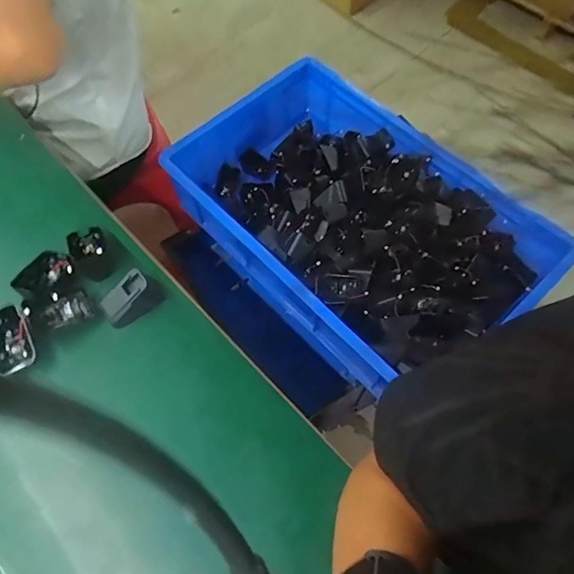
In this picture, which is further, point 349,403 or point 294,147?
point 349,403

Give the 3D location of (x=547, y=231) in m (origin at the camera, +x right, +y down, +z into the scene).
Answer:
(0.423, -0.090, 0.739)

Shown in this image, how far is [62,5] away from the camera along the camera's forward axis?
0.617 metres

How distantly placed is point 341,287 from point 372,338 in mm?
94

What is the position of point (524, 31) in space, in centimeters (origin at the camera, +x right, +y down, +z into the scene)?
(106.9, -114.6, 207.7)

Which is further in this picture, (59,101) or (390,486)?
(59,101)

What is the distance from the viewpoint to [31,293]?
1.630ft

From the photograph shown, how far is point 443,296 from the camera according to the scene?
72.3cm

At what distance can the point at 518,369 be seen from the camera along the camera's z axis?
29.6 centimetres

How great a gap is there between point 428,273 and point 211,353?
389 millimetres

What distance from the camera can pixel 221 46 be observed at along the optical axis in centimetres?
187.0

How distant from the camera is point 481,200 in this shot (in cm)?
80.8

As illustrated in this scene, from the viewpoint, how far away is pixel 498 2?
6.278ft

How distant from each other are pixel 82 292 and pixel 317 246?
36.7 centimetres

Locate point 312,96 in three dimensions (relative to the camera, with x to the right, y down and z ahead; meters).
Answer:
(0.053, -0.399, 0.952)

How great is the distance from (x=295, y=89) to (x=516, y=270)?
0.551 m

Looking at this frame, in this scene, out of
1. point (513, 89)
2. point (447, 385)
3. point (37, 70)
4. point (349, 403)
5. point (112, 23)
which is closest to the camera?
point (447, 385)

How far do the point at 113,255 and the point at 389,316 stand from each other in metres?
0.410

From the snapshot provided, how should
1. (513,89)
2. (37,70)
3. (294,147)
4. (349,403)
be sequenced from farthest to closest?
(513,89), (349,403), (294,147), (37,70)

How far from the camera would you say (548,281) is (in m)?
0.775

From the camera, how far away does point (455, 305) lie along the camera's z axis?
0.739 meters

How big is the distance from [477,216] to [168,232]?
699 millimetres

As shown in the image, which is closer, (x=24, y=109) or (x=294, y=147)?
(x=24, y=109)
